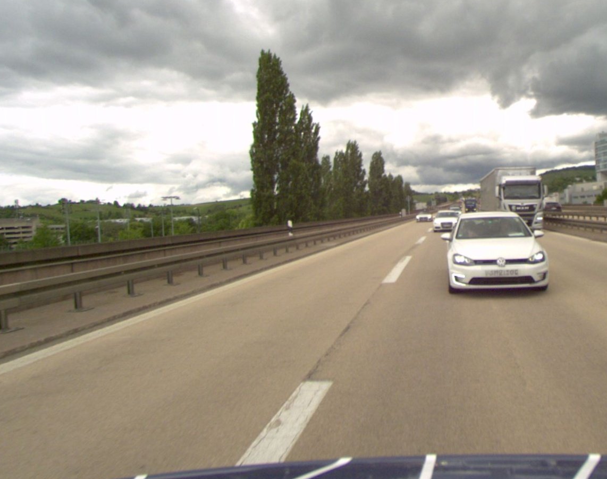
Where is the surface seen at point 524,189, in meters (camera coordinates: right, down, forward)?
(14.05, -3.16, 28.26)

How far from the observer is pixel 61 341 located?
25.2 feet

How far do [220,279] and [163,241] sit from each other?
1703mm

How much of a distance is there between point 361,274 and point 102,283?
5892 mm

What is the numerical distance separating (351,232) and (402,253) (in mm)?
12597

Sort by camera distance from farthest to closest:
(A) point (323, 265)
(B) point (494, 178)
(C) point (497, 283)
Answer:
(B) point (494, 178)
(A) point (323, 265)
(C) point (497, 283)

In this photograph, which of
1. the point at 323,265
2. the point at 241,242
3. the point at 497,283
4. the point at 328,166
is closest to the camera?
the point at 497,283

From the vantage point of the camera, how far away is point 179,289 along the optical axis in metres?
11.9

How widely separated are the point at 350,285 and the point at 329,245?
1217 cm

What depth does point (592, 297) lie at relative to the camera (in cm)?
766

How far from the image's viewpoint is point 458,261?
9.35 meters

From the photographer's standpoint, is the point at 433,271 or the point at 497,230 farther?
the point at 433,271

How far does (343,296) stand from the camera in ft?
31.9

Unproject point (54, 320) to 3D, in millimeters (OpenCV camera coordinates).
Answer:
(-3788, 1275, 9292)

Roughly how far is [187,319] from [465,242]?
552cm

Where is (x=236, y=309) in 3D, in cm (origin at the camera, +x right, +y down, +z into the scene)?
(-102, 121, 920)

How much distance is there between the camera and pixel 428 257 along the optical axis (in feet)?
52.6

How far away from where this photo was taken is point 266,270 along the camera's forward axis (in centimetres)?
1466

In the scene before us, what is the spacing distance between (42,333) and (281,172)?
48.8 metres

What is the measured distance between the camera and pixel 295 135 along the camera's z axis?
52.8 m

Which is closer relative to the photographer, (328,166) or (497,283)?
(497,283)

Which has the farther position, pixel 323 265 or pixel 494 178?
pixel 494 178

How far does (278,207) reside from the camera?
175 ft
